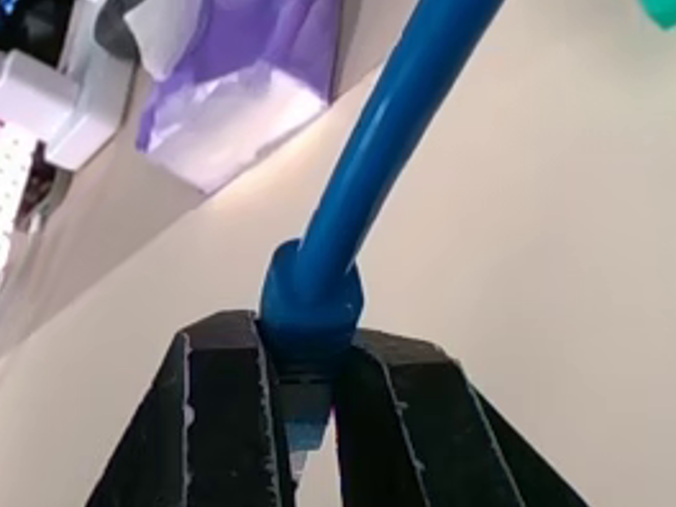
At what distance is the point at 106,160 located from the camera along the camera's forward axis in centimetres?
65.3

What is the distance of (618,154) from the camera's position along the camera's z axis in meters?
0.267

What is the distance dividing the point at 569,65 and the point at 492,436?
234mm

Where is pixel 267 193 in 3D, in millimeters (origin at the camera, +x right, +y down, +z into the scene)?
(-31, -25, 432)

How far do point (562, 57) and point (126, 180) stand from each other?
0.354 meters

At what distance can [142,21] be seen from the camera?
43.3 centimetres

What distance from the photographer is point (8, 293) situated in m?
0.726

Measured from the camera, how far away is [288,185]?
41.9 centimetres

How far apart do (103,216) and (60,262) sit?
2.37 inches

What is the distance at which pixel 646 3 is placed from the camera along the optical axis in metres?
0.241

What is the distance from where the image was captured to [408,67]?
0.079m

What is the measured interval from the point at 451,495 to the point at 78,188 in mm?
647

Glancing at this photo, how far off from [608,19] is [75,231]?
0.438 metres

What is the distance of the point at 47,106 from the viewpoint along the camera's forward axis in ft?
2.140

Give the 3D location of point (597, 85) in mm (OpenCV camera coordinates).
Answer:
(68, -44, 284)

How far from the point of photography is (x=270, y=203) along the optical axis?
1.399 ft

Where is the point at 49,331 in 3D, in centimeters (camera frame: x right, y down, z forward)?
(-18.1, 4.9, 62.2)

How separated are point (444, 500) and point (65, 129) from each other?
0.619m
